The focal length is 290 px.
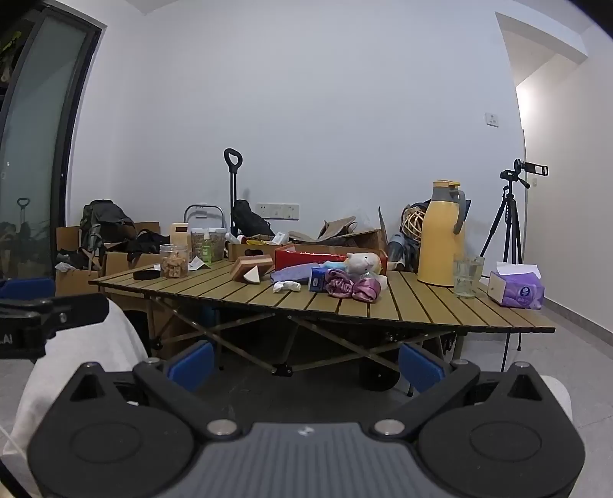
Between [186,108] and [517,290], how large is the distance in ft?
6.822

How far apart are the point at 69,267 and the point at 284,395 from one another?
1475mm

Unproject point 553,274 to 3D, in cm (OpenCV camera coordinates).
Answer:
(226.6, -2.4, 191.0)

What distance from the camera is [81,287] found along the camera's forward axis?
1.287 metres

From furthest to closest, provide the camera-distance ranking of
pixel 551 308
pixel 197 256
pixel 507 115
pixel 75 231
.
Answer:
pixel 551 308
pixel 75 231
pixel 507 115
pixel 197 256

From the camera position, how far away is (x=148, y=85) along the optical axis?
5.236ft

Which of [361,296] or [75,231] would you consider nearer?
[361,296]

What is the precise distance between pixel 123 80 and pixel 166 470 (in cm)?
281.2

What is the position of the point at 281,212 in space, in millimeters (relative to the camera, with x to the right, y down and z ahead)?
(-154, -372, 1634)

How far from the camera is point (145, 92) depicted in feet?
5.284

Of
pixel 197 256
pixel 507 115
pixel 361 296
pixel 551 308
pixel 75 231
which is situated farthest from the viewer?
pixel 551 308

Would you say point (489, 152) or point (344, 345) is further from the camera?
point (489, 152)

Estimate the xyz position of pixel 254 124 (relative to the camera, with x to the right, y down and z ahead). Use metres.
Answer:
(-0.329, -0.934, 1.557)

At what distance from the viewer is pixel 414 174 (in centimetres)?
145.1

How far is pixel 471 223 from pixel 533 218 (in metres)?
1.499

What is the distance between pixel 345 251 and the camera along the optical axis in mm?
1035

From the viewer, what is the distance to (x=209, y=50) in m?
1.486

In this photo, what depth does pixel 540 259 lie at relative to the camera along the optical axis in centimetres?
208.8

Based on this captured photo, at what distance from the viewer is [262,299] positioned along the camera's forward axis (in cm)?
58.8

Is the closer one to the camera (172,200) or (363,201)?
(363,201)

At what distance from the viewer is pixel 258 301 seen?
0.579 m

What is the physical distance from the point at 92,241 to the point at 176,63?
145.0 cm

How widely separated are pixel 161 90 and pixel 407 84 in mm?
1728
